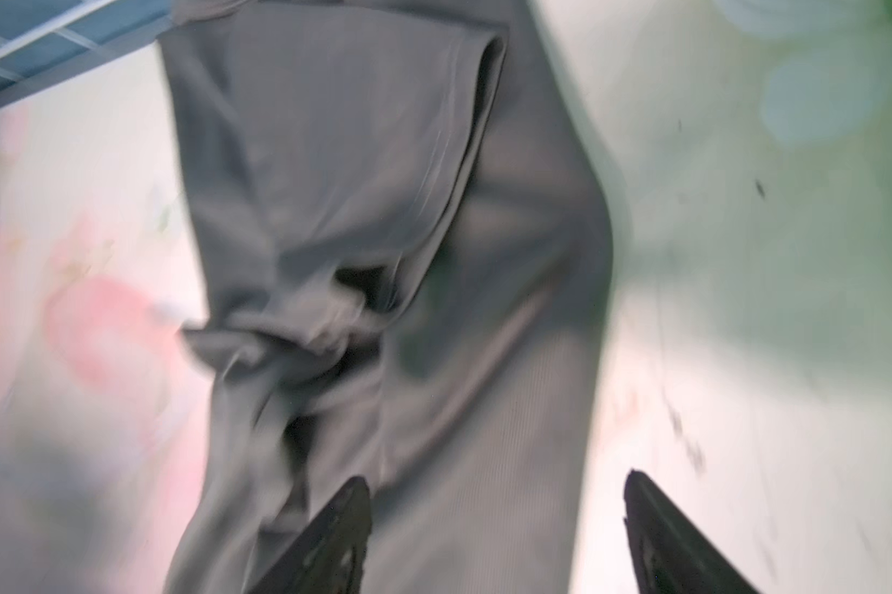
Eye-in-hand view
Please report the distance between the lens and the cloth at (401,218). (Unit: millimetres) 173 millimeters
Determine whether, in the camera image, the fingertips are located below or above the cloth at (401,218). below
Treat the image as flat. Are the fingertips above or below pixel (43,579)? above
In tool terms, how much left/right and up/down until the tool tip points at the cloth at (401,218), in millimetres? 40 millimeters left / 35 millimeters up
